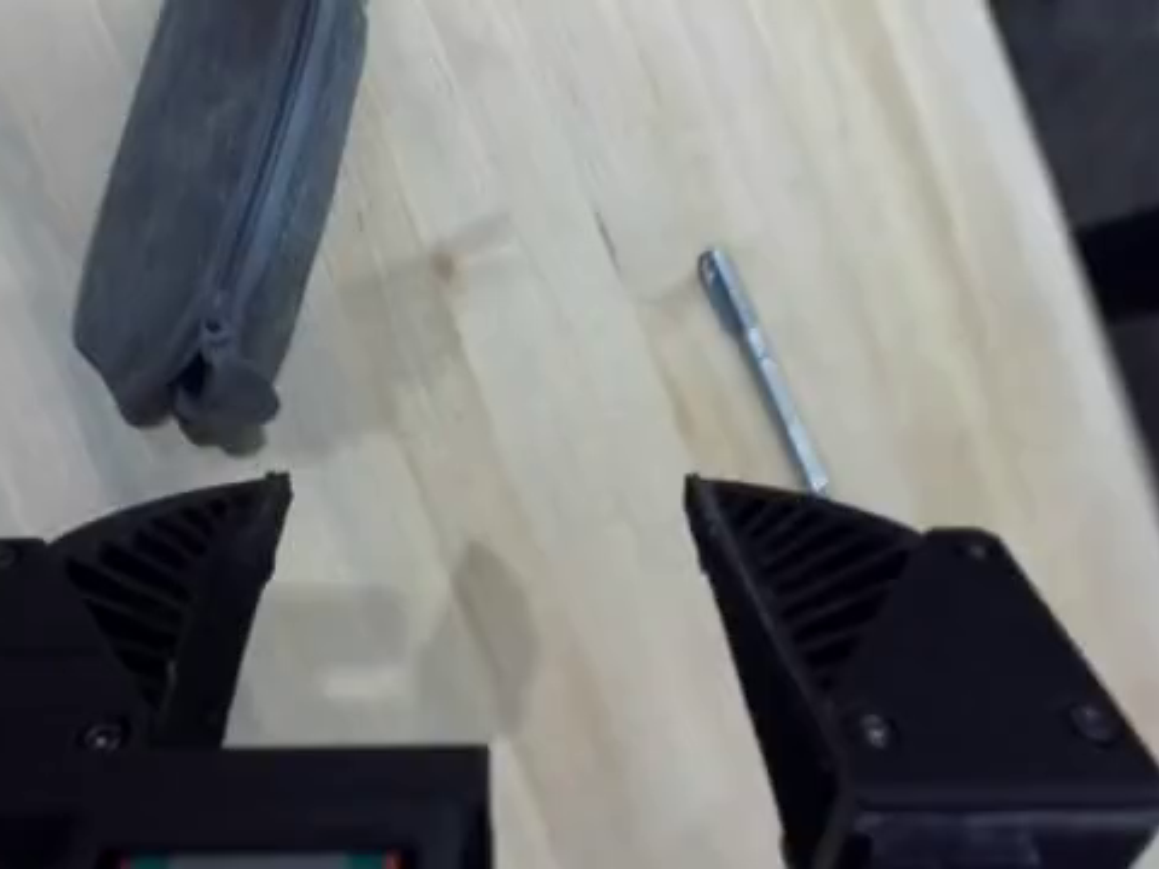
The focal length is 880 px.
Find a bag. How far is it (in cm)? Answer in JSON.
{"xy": [218, 196], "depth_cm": 28.0}
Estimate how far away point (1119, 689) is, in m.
0.541
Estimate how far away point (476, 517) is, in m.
0.393
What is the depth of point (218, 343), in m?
0.279
